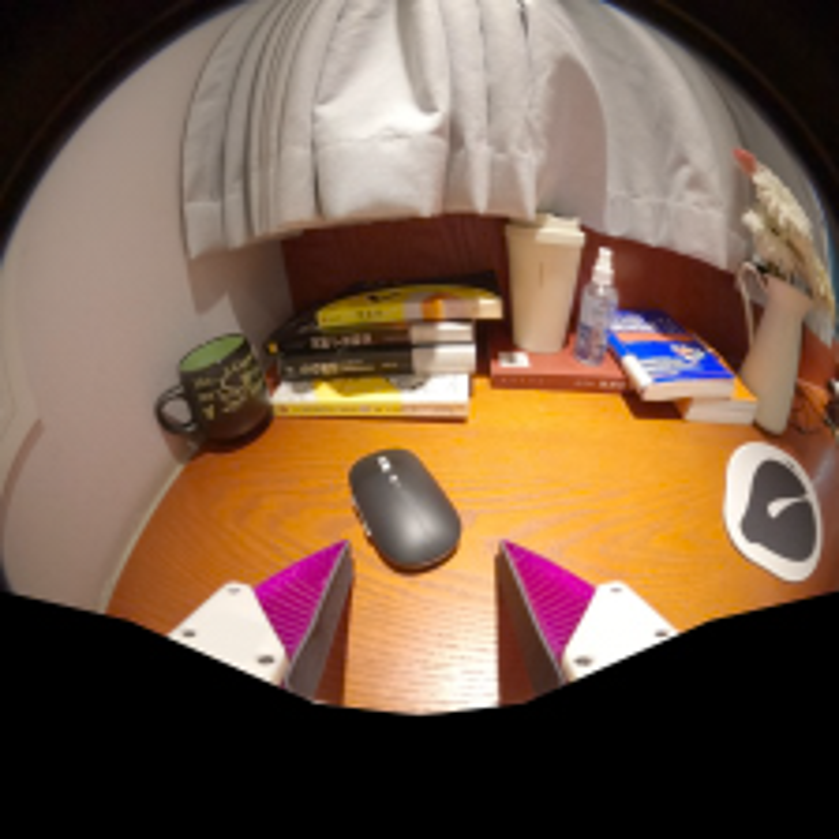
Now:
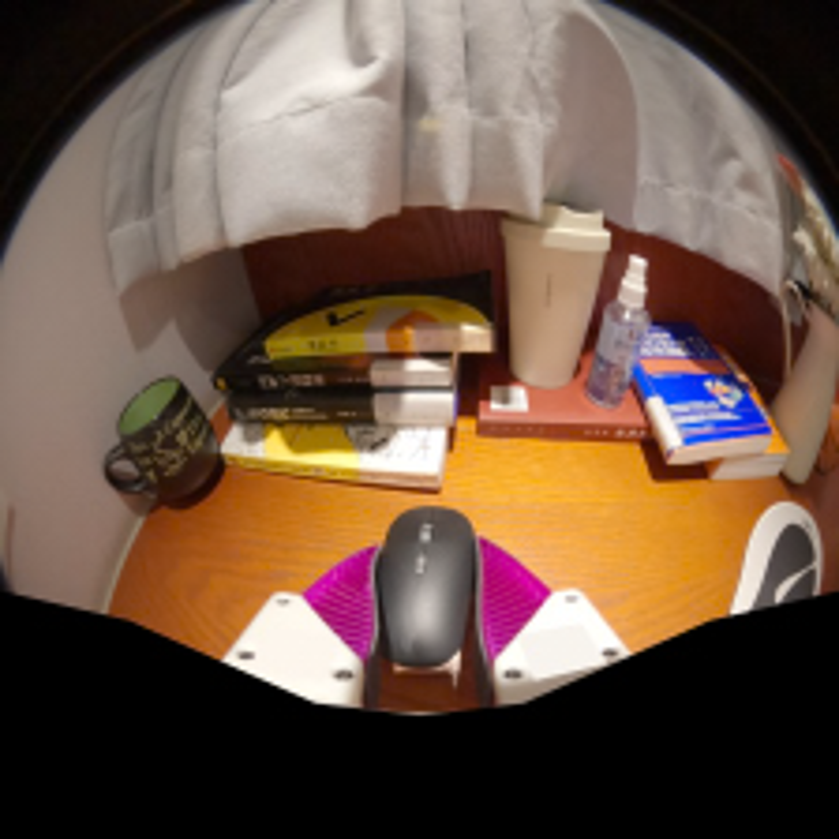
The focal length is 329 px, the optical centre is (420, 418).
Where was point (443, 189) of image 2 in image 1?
[472, 198]
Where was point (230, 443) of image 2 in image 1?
[281, 394]
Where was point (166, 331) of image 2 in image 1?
[221, 302]
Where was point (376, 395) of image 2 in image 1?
[414, 350]
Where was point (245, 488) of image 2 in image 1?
[294, 430]
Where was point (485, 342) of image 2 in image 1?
[496, 311]
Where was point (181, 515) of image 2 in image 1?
[227, 456]
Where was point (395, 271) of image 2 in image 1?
[417, 270]
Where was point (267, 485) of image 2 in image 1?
[315, 426]
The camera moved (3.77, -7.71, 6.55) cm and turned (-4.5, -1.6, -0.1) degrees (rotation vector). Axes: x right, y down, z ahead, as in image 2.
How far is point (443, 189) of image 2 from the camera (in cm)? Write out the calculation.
Match in image 1: (472, 198)
Lens distortion: too large to triangulate
Estimated depth ≈ 14.4 cm
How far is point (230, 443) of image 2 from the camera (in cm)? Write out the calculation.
Match in image 1: (281, 394)
Lens distortion: too large to triangulate
Estimated depth ≈ 28.1 cm
